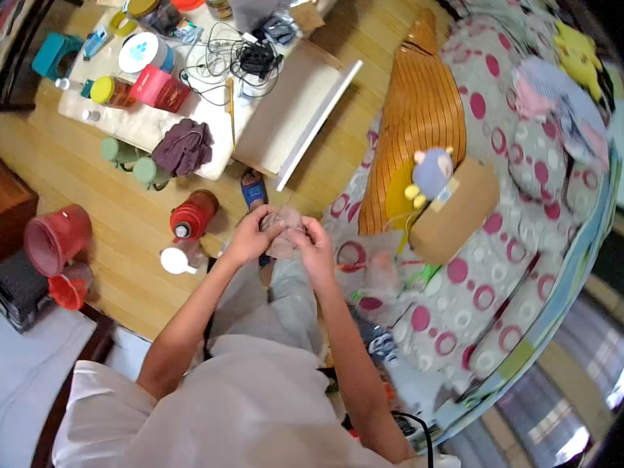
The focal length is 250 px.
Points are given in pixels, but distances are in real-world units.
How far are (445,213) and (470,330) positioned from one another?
1.706 feet

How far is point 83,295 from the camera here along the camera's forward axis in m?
0.981

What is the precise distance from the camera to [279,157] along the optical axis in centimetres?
94.0

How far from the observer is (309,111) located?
2.999 feet

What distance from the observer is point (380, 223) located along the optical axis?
865 mm

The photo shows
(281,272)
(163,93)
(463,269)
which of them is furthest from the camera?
(463,269)

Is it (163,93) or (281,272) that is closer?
(163,93)

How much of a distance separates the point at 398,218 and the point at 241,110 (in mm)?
630

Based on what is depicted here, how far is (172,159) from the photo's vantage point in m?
0.547

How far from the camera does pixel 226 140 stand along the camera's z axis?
1.960ft

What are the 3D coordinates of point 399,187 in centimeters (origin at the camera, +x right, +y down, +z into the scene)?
(30.7, -16.1, 81.6)

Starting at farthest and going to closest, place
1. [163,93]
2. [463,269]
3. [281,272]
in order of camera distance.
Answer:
[463,269] → [281,272] → [163,93]

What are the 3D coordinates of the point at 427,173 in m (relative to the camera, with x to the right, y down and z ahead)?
(0.396, -0.204, 0.757)

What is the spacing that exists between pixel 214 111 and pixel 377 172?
0.598 metres

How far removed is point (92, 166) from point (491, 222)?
1971mm

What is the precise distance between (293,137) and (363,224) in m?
0.440

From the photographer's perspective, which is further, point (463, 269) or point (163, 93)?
point (463, 269)

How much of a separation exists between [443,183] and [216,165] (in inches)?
28.94

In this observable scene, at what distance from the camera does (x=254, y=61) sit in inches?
20.45

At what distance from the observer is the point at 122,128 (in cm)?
51.0

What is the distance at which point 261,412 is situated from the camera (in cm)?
22.9

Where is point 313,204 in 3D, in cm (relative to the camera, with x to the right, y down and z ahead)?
(1.0, -14.6, 121.6)
